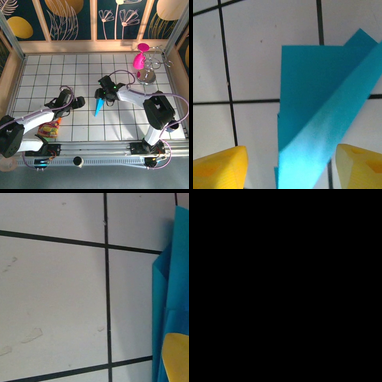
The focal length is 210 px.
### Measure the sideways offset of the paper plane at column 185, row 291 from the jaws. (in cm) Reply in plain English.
11 centimetres to the right.

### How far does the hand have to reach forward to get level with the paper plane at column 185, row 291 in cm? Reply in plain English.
11 centimetres forward.

